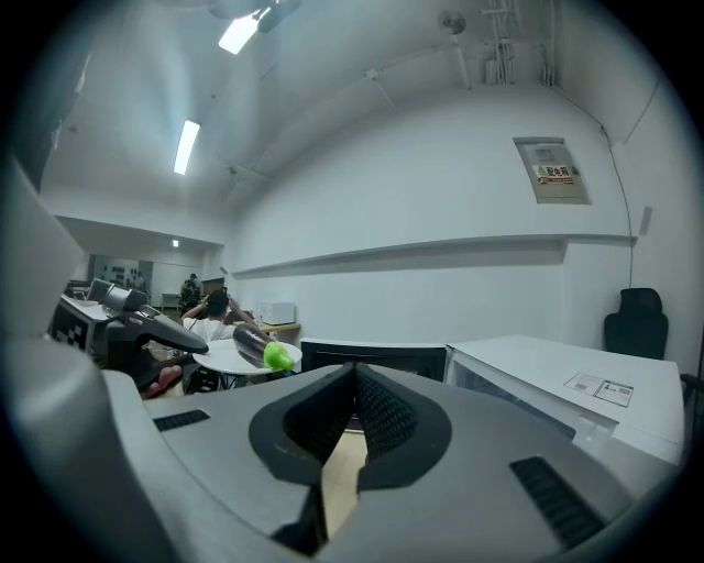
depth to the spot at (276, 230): 7.1 ft
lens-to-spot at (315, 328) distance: 5.9 ft
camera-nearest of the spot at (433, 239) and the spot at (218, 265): the spot at (433, 239)
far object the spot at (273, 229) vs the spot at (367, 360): the spot at (273, 229)
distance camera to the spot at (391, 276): 4.4 ft
